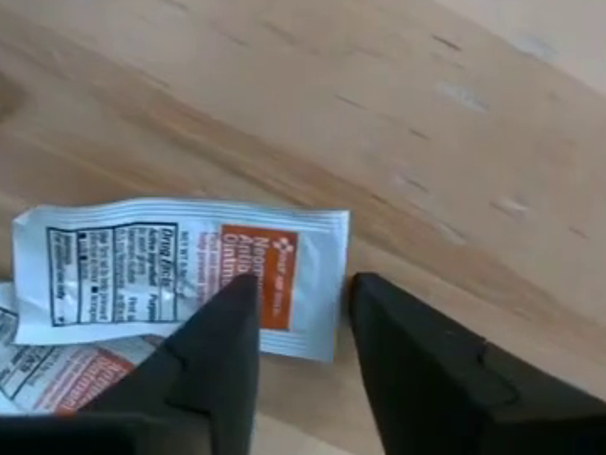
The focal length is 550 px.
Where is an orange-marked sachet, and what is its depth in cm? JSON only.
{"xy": [180, 277], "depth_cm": 9.7}
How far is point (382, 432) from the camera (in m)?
0.09
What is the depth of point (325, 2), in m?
0.08
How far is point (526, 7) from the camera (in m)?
0.08
